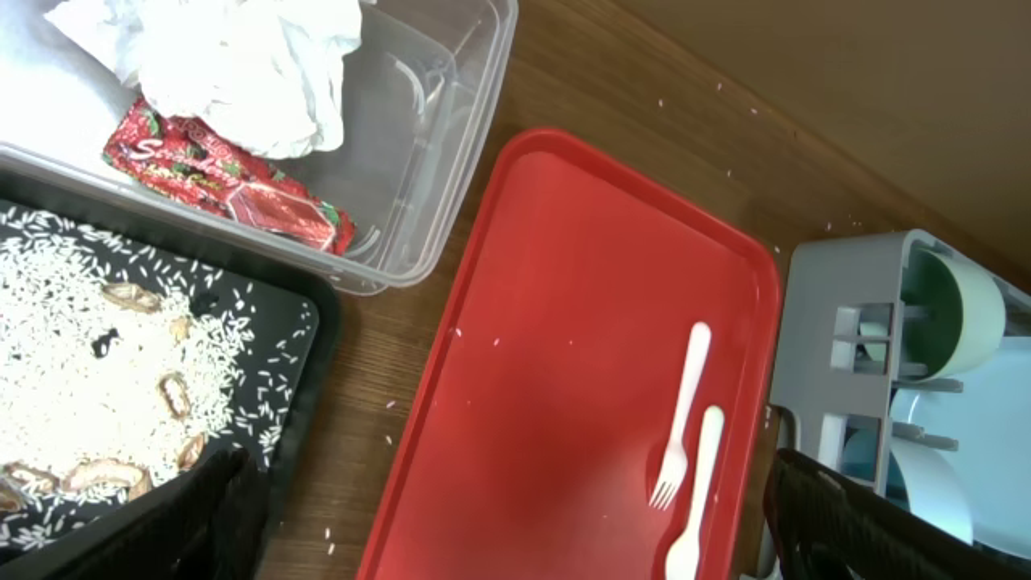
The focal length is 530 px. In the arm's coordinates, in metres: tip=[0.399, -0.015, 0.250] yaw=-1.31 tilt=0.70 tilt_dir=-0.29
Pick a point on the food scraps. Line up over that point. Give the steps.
Food scraps: pixel (97, 371)
Where the gripper would land: (347, 389)
Error right in the image ≈ -0.131 m
Error up in the image ≈ 0.011 m
Image right, in the arm's axes = (cos(yaw), sin(yaw)) = (cos(-1.31), sin(-1.31)) = (0.258, -0.966)
Image up, in the arm's axes = (-sin(yaw), cos(yaw)) = (0.966, 0.258)
Move = error right × image right + error up × image up = -0.131 × (0.258, -0.966) + 0.011 × (0.966, 0.258) = (-0.023, 0.129) m
Target = tip + move = (0.399, -0.015) + (-0.023, 0.129) = (0.376, 0.114) m
Distance to move = √((-0.023)² + 0.129²) = 0.131 m
Lined up to begin with (within 0.02 m)? 0.131 ≥ 0.02, so no
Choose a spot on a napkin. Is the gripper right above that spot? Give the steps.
Napkin: pixel (244, 66)
Where the gripper would land: (347, 389)
Error right in the image ≈ -0.069 m
Error up in the image ≈ 0.177 m
Image right, in the arm's axes = (cos(yaw), sin(yaw)) = (cos(-1.31), sin(-1.31)) = (0.258, -0.966)
Image up, in the arm's axes = (-sin(yaw), cos(yaw)) = (0.966, 0.258)
Move = error right × image right + error up × image up = -0.069 × (0.258, -0.966) + 0.177 × (0.966, 0.258) = (0.153, 0.112) m
Target = tip + move = (0.399, -0.015) + (0.153, 0.112) = (0.552, 0.097) m
Distance to move = √(0.153² + 0.112²) = 0.190 m
Lined up (within 0.02 m)? 0.190 ≥ 0.02, so no
